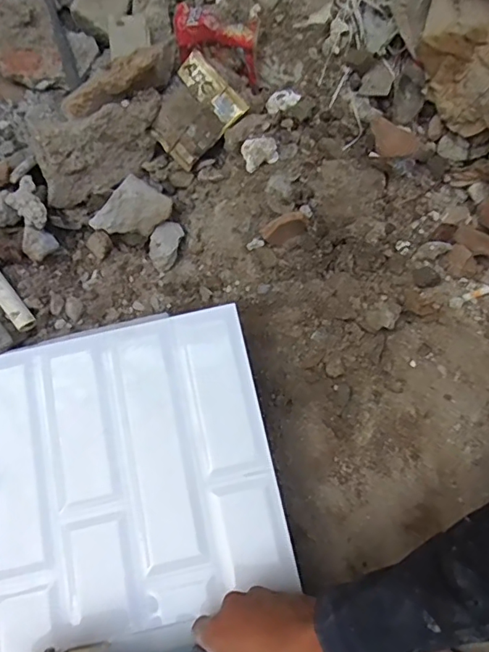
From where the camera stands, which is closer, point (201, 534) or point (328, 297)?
point (201, 534)

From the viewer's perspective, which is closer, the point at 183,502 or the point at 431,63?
the point at 183,502

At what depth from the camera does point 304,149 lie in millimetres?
579

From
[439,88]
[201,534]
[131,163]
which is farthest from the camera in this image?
[131,163]

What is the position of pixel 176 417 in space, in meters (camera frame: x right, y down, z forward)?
(-0.071, 0.096, 0.521)

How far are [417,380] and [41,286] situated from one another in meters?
0.470

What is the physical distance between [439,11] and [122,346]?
50.9 centimetres

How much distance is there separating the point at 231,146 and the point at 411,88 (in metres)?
0.219

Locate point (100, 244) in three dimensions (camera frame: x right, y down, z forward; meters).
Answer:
(-0.176, -0.099, 0.606)

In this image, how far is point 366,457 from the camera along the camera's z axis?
593 mm

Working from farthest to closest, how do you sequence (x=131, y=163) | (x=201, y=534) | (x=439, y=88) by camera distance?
(x=131, y=163)
(x=439, y=88)
(x=201, y=534)

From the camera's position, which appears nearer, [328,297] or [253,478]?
[253,478]

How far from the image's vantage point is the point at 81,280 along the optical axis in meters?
0.625

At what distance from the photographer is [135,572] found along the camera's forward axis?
484 millimetres

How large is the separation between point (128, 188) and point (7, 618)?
46.2cm

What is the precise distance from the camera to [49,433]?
0.521 meters

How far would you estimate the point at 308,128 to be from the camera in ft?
1.904

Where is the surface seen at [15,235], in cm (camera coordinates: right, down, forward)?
(-28.3, -11.2, 61.2)

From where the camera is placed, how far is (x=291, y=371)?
621mm

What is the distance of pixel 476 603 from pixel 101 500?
0.344 m

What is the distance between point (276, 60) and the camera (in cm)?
57.3

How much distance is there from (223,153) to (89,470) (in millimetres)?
398

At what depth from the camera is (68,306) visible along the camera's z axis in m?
0.599
